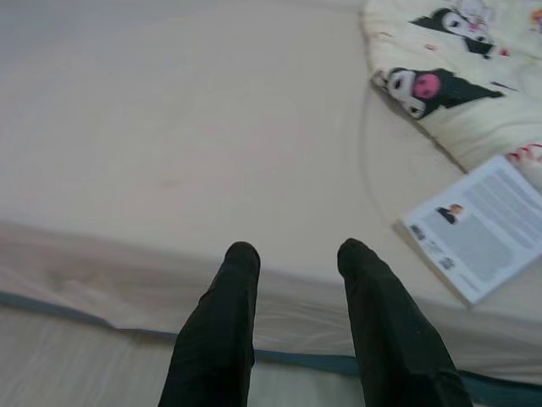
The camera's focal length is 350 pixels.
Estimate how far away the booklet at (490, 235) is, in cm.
45.0
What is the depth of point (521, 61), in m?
0.737
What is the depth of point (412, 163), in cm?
57.2
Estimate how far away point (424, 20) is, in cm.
80.7
